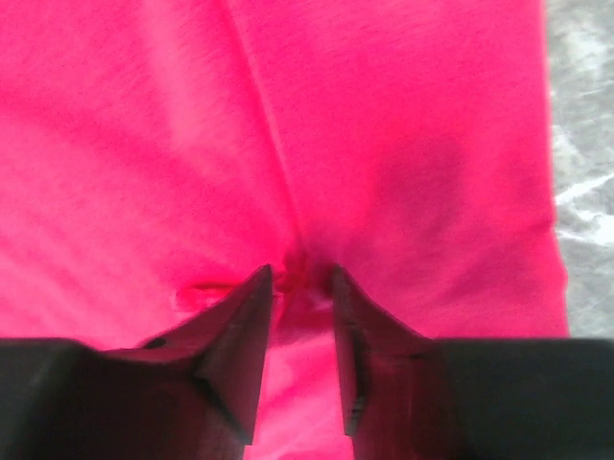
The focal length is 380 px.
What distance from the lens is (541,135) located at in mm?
130

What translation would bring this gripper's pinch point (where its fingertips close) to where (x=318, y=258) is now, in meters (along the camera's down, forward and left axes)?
(-0.006, 0.004, -0.007)

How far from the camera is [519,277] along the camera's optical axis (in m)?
0.159

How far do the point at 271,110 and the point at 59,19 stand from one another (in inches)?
2.77

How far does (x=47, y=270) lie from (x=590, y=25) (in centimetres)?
23.0

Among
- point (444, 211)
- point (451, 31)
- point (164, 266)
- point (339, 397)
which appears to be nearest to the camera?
point (451, 31)

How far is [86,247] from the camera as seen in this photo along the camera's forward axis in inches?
6.38

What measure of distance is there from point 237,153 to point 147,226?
5.4 centimetres

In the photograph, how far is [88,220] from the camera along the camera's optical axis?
0.154 metres

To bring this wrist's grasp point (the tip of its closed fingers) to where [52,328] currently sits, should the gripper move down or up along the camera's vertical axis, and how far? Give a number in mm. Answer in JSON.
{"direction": "down", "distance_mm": 33}

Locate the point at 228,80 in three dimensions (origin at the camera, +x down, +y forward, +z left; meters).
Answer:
(-0.047, 0.119, 0.027)

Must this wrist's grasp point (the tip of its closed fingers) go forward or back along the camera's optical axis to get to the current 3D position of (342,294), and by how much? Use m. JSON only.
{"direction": "back", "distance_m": 0.037}

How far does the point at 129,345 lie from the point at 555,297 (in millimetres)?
210

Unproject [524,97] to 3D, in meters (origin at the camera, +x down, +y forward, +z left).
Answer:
(-0.042, 0.121, -0.068)

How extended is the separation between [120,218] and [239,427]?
0.103m

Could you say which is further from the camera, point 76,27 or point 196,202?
point 196,202

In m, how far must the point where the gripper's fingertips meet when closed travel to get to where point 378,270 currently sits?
0.033

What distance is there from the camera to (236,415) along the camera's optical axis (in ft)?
0.275

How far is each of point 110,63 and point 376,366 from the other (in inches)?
5.03

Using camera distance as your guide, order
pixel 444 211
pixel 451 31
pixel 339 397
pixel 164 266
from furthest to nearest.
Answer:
pixel 339 397 → pixel 164 266 → pixel 444 211 → pixel 451 31

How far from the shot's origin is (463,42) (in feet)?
0.367

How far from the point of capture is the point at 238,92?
0.121 meters

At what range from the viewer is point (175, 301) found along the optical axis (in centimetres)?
17.5

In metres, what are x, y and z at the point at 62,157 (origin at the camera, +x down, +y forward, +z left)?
(-0.026, 0.139, 0.093)

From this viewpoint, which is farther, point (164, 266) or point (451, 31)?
point (164, 266)

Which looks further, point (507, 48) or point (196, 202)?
point (196, 202)

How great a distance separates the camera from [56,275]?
0.171 m
